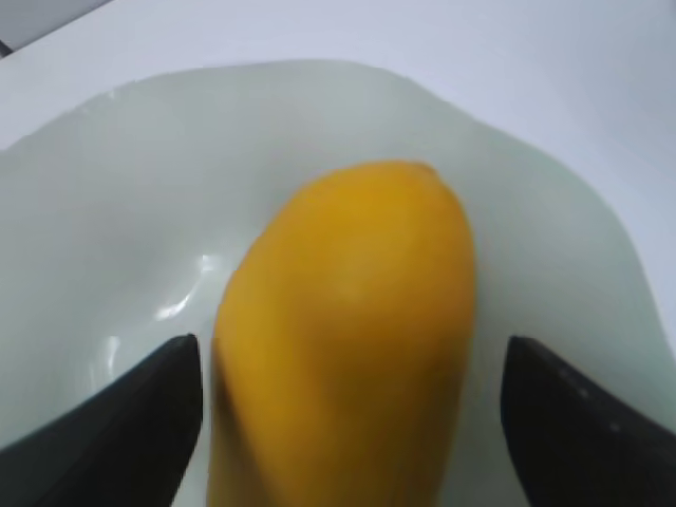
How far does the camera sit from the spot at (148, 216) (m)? Close to 0.159 m.
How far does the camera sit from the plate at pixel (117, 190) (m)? Close to 0.152 m.
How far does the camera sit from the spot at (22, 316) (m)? Close to 0.154 m.
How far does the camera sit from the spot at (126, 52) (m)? Close to 0.210 m.
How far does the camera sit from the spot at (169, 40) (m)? Close to 0.209 m.
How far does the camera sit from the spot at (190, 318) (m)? Close to 0.175 m.
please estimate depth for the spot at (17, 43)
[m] The depth is 0.220 m.
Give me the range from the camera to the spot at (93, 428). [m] About 0.080 m from the camera.
